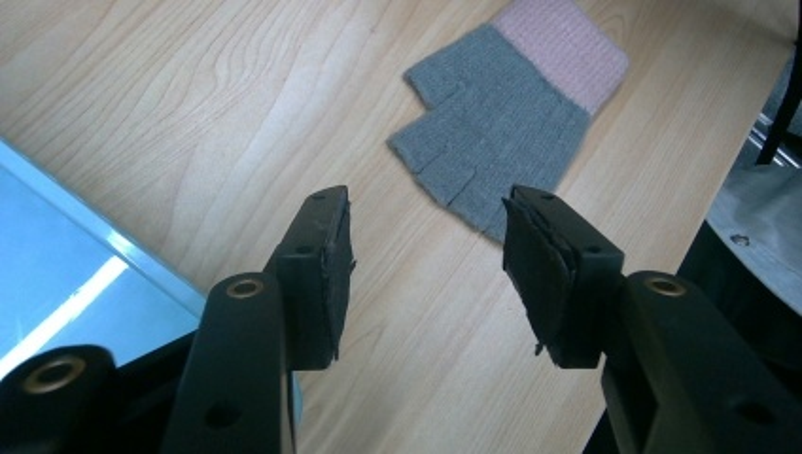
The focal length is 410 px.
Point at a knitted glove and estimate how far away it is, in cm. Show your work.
Position in the image: (517, 86)
Endpoints: (448, 45), (568, 165)
Apparent size = sqrt((568 - 448)^2 + (165 - 45)^2) = 170 px
Physical size: about 10.4 cm
Depth = focal length * physical size / apparent size = 410 * 10.4 / 170 = 25.1 cm
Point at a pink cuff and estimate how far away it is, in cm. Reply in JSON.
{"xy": [547, 27], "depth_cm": 26.7}
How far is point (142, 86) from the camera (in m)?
0.215
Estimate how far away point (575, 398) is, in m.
0.221
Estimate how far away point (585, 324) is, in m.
0.079
